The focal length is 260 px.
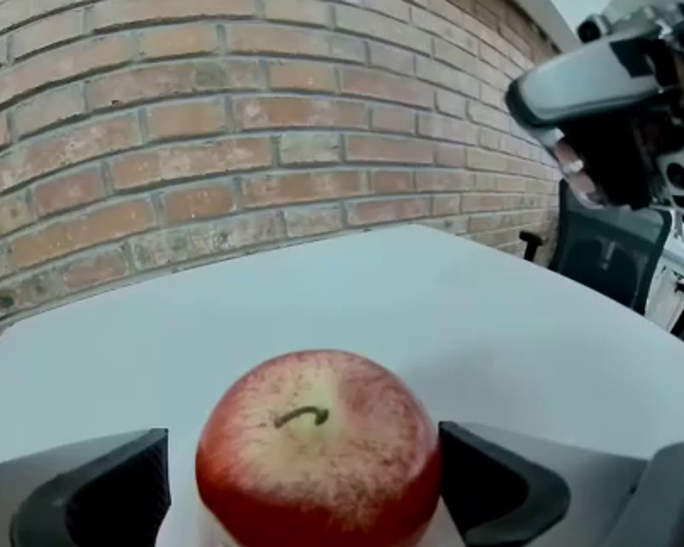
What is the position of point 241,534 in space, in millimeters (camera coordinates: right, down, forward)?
(-29, 79, 50)

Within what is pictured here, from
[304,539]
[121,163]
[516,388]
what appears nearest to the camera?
[304,539]

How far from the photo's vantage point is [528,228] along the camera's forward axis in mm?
962

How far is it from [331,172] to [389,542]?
462 millimetres

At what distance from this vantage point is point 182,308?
25.5 cm

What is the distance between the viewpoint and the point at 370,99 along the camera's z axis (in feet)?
1.41

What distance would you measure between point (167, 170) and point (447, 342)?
39.5 cm

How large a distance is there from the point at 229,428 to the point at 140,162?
370mm

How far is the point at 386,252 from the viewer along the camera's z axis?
40.5 cm

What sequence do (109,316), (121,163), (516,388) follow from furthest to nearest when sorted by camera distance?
(121,163), (109,316), (516,388)

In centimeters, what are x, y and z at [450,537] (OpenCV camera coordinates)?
(5.7, 12.3, 8.1)

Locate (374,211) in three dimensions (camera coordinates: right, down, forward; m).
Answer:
(0.064, -0.123, 0.510)

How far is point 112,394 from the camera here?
138 mm

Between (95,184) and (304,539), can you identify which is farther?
(95,184)

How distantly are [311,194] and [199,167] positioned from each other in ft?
0.60

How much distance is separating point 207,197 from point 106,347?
242 millimetres

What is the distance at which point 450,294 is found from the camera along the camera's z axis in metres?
0.28

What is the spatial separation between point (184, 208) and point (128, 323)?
0.18 m

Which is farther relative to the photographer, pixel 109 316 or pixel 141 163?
pixel 141 163

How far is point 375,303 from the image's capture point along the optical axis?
26.7cm

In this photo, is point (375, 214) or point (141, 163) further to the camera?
point (375, 214)

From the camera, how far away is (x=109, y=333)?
205mm

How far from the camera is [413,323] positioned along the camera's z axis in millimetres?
235
